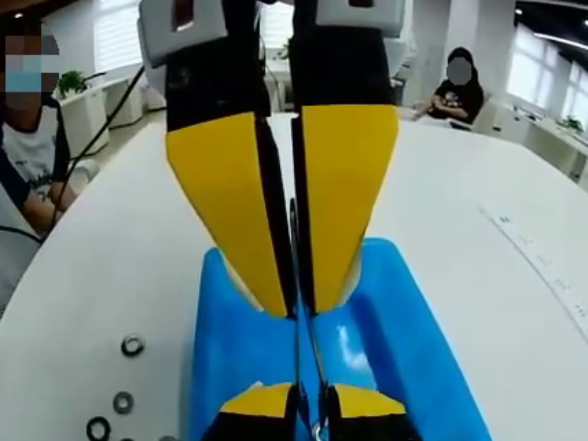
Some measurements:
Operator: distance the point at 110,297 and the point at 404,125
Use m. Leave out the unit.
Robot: 0.706
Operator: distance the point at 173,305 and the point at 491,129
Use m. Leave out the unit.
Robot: 4.362
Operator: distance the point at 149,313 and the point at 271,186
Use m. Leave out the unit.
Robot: 0.180
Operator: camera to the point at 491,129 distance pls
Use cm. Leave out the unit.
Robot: 324.9
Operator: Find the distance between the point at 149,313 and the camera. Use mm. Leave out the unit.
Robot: 192
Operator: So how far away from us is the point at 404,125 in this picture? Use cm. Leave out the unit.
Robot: 67.4
